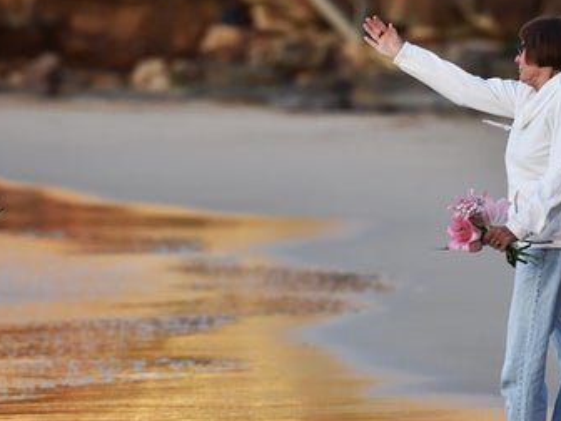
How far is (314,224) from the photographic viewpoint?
3485 cm

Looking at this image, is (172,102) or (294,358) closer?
(294,358)

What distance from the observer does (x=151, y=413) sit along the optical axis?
52.9ft

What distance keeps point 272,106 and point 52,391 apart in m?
60.3

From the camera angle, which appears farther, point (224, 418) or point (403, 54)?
point (224, 418)

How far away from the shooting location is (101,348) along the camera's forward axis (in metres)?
20.1

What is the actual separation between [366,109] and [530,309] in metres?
63.8

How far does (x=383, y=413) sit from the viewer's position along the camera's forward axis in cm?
1621

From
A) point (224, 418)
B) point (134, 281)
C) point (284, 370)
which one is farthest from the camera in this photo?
point (134, 281)

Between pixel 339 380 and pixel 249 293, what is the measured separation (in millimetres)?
7144

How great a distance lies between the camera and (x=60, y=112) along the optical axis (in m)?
72.8

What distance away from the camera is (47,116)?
7090 centimetres

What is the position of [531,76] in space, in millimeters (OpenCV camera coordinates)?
(753, -403, 12514)

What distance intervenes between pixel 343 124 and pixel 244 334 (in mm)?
44424

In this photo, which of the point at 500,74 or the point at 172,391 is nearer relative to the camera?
the point at 172,391

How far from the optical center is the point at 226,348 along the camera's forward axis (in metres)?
20.1

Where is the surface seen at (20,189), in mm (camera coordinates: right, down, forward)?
(-2714, -218, 43712)

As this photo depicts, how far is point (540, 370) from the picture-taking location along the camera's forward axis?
12593mm

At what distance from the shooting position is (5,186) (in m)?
44.7

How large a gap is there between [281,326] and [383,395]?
15.7 ft

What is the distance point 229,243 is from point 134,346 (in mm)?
11631

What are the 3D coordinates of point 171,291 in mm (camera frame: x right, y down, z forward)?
(-662, 490, 25294)

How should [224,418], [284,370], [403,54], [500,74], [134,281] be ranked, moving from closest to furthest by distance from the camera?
1. [403,54]
2. [224,418]
3. [284,370]
4. [134,281]
5. [500,74]
